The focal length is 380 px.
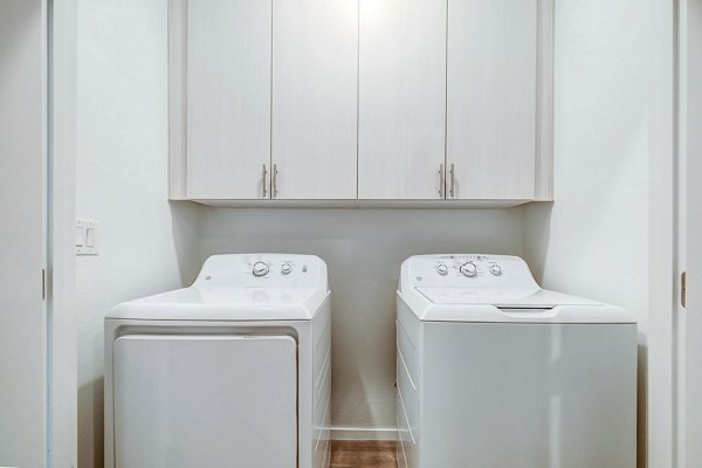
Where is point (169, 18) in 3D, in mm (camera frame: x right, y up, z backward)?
(-829, 983, -1718)

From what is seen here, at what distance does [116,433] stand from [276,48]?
1.59 m

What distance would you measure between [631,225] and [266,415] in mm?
1299

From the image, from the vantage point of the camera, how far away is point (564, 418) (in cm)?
108

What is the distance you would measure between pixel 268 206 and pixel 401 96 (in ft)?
2.92

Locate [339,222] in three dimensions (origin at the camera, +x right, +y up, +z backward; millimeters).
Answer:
(-61, 61, -2082)

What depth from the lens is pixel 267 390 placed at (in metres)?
1.10

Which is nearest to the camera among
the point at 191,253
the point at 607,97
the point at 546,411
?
the point at 546,411

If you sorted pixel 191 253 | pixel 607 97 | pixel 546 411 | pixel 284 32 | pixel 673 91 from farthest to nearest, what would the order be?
pixel 191 253
pixel 284 32
pixel 607 97
pixel 546 411
pixel 673 91

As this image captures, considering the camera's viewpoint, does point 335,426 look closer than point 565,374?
No

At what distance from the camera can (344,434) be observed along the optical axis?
78.8 inches

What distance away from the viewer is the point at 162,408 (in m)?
1.11

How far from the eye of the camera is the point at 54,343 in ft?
2.95

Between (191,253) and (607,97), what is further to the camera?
(191,253)

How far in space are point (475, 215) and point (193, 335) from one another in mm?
1537

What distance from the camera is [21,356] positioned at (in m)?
0.88

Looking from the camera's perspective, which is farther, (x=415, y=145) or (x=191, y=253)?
(x=191, y=253)

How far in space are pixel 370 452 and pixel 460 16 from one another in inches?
83.8

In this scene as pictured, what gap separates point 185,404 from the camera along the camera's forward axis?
111cm

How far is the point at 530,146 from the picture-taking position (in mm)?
1695

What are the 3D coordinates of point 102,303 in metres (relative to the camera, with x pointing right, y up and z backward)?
(-0.85, -0.24, -1.29)

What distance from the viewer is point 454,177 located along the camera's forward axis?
171 cm

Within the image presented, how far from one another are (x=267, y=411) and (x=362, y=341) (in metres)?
1.02
